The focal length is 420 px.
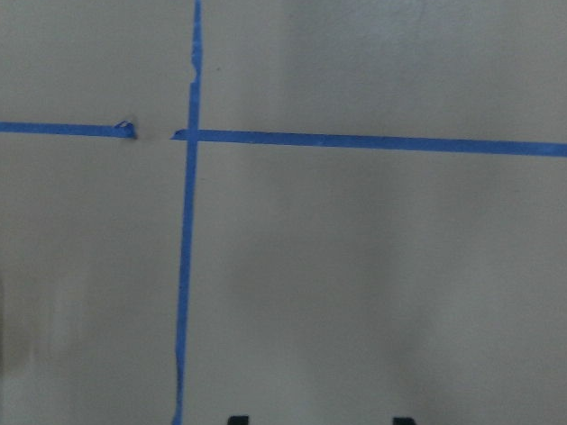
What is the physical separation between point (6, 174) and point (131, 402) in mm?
247

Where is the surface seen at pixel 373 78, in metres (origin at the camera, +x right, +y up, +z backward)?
(0.072, 0.107, -0.331)

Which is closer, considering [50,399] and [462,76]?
[462,76]

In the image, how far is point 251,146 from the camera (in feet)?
1.154

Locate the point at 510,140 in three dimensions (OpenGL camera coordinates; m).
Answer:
(0.172, 0.054, -0.314)

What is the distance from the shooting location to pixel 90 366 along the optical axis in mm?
388

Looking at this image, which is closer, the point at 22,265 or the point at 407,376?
the point at 407,376

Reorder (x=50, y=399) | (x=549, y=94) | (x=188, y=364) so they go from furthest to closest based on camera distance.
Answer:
(x=50, y=399)
(x=188, y=364)
(x=549, y=94)

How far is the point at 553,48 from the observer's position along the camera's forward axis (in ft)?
1.006

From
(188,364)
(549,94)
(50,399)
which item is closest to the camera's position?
(549,94)

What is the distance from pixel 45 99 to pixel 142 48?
10.8 cm

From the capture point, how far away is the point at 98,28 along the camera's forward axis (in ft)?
1.237

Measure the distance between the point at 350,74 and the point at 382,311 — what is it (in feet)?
0.635

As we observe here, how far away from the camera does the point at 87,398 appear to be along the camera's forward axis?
0.389 m

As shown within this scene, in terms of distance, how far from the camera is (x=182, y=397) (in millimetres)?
371

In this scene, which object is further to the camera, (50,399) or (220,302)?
(50,399)

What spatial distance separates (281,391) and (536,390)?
0.199m

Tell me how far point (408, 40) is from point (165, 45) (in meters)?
0.205

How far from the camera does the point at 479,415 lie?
325mm

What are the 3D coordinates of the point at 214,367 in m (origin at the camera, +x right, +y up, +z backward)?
(-0.061, -0.136, -0.364)

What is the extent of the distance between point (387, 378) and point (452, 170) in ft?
0.572

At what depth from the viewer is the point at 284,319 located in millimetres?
351

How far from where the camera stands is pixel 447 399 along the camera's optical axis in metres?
0.329
